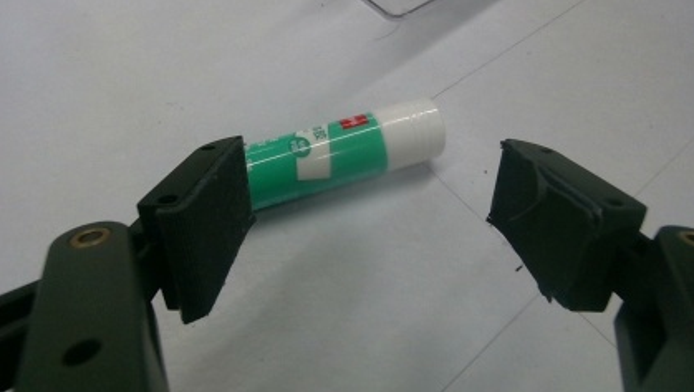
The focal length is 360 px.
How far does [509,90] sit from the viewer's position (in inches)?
7.05

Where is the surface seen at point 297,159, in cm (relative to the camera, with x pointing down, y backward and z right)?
(-1.3, -13.0, -1.8)

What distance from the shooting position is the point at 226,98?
17.4cm

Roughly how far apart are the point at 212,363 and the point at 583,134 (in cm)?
18.2

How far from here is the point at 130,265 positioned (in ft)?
0.213

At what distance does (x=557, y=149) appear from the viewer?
16.1 cm

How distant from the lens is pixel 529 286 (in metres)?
0.132

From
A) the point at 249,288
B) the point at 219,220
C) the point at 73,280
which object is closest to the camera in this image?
the point at 73,280

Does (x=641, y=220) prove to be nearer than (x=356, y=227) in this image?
Yes

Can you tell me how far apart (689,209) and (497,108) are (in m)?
0.088

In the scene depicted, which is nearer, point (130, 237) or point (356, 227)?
point (130, 237)

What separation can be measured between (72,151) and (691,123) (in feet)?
0.944

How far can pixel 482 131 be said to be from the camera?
0.543ft

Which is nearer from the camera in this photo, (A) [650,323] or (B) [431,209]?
(A) [650,323]

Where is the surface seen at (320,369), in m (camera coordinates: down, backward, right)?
(0.057, -0.117, -0.009)

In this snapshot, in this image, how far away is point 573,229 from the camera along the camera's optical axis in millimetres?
77

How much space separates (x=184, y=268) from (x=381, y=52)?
0.157m

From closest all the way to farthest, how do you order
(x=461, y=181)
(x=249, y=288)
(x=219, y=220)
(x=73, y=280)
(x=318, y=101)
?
1. (x=73, y=280)
2. (x=219, y=220)
3. (x=249, y=288)
4. (x=461, y=181)
5. (x=318, y=101)

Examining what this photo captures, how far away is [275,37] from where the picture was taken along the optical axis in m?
0.196

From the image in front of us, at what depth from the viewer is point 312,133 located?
0.134 meters

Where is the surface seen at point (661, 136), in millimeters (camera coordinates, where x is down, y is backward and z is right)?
(-28, -167, 147)
